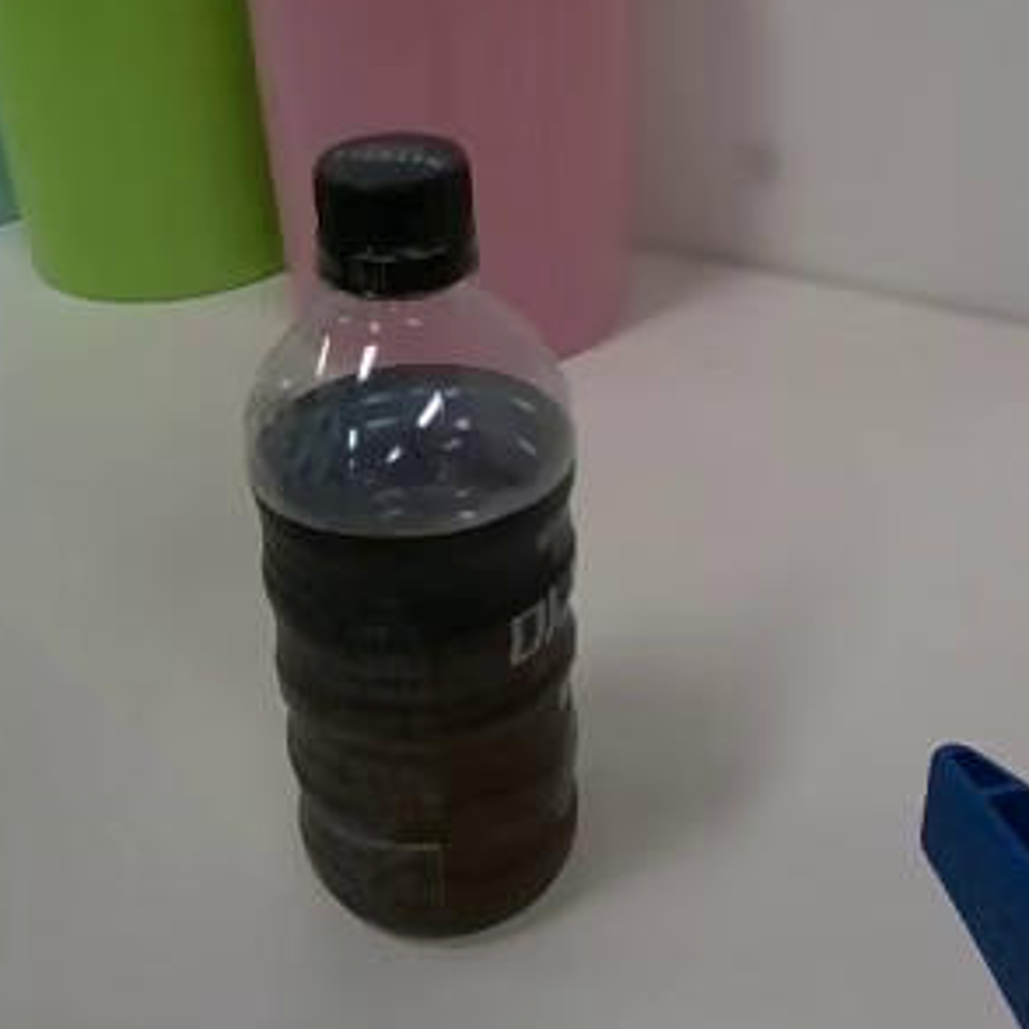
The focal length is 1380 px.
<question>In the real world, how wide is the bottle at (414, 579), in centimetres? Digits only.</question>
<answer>6.5</answer>
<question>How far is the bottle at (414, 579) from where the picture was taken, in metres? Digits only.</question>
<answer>0.267</answer>
